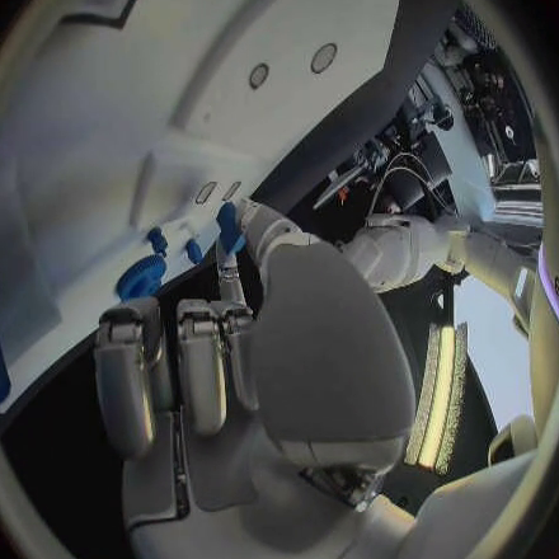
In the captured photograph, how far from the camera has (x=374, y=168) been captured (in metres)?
1.08

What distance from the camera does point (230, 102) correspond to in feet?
0.24

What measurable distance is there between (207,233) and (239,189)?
0.271 feet

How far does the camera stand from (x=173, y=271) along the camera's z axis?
239 millimetres

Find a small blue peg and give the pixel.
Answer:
(230,224)

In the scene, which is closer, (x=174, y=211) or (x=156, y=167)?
(x=156, y=167)

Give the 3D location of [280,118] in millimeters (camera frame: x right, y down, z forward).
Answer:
(2, -105, 117)

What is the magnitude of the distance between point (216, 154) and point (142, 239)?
87 millimetres

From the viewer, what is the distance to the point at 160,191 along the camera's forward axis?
8.7cm

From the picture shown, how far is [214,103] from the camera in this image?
66 mm

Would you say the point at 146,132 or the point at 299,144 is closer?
the point at 146,132

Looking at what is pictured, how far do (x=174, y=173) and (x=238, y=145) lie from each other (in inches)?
2.02

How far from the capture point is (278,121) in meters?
0.12

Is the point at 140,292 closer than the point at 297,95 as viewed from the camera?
No

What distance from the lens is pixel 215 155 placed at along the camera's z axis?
104 millimetres

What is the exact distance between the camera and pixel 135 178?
0.07 metres

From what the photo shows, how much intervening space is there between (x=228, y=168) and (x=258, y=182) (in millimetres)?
84

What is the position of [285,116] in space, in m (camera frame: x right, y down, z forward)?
(0.006, -0.108, 0.117)
